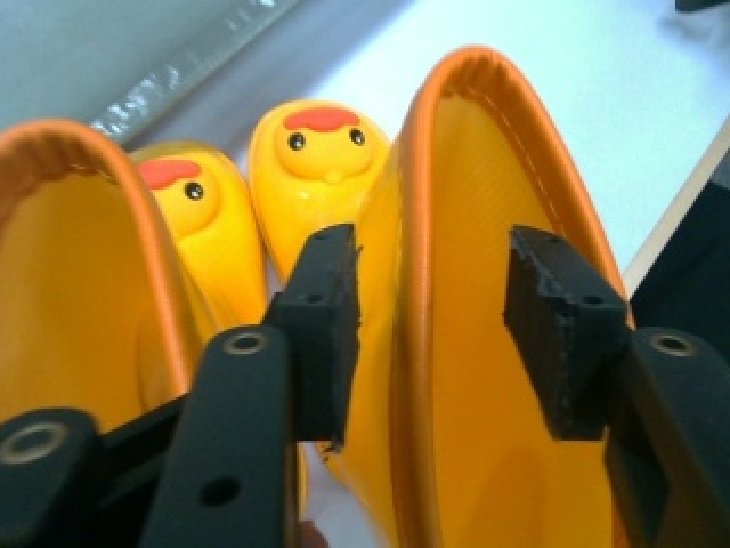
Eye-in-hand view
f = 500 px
Prompt: From the spot at pixel column 272, row 165, how far is the spot at pixel column 553, row 407?
A) 14.9 in
B) 4.2 in
C) 2.2 in
D) 7.9 in
Response: D

Prompt: what's the gap in depth from the spot at pixel column 325, row 160 to the spot at pixel column 539, row 60
A) 3.3 in
B) 6.6 in
Response: A

Prompt: Tell me the distance between the spot at pixel column 612, row 69 and the spot at pixel column 393, row 78.
A) 10.7 in
B) 3.8 in
C) 18.0 in
D) 6.4 in
Response: D

Prompt: How much distance lies between the spot at pixel column 325, row 160 and the spot at pixel column 288, row 320, point to point?
A) 3.2 in
B) 2.1 in
C) 7.0 in
D) 4.7 in
Response: C

Prompt: How far into the scene is the spot at pixel column 272, row 165, counting from the camera?
A) 18.3 in
B) 9.9 in
Response: B

Prompt: What's farther from the viewpoint: the spot at pixel column 288, row 320 or the spot at pixel column 612, row 69?
A) the spot at pixel column 288, row 320
B) the spot at pixel column 612, row 69
Response: B

